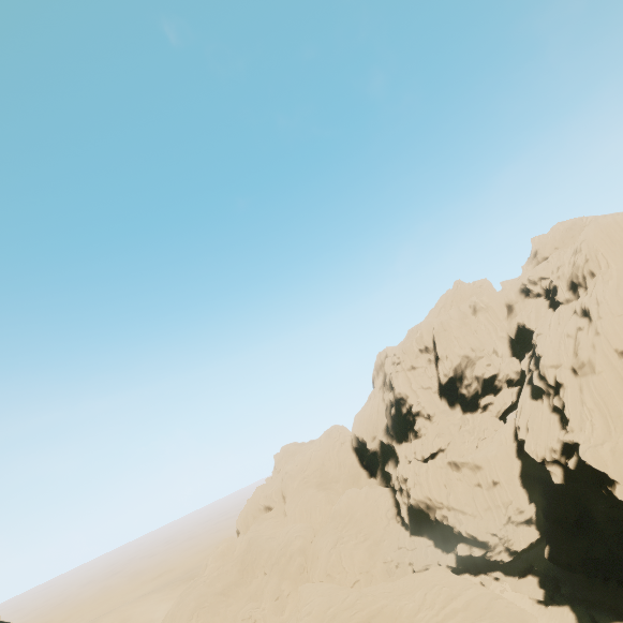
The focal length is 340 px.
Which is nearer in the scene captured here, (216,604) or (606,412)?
(606,412)

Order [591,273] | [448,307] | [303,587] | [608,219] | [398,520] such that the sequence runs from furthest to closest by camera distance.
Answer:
[448,307] > [398,520] > [608,219] > [591,273] > [303,587]

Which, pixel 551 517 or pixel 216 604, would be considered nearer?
pixel 551 517

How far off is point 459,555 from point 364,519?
19526mm

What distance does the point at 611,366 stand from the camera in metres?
40.2

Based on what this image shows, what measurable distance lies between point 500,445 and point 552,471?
10.8 metres

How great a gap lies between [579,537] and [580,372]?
68.4ft

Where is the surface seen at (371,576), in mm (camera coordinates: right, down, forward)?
(10461, 46480, 58302)

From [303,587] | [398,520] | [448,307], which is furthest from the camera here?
[448,307]

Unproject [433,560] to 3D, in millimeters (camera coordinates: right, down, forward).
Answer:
(20373, 41739, 55903)

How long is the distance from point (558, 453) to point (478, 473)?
13.6 meters

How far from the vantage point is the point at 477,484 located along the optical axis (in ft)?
174

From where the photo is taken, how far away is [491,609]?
115 feet

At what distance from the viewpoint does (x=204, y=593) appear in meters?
60.6

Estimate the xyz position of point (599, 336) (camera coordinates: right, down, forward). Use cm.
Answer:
(3502, 319, 4189)

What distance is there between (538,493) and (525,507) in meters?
2.72

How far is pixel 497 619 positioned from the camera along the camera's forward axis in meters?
34.0

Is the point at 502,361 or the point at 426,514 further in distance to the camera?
the point at 502,361

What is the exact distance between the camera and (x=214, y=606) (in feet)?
193

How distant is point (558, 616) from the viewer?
42.4 m

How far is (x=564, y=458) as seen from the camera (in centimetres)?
4161

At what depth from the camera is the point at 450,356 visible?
2362 inches

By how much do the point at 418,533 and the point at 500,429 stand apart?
913 inches
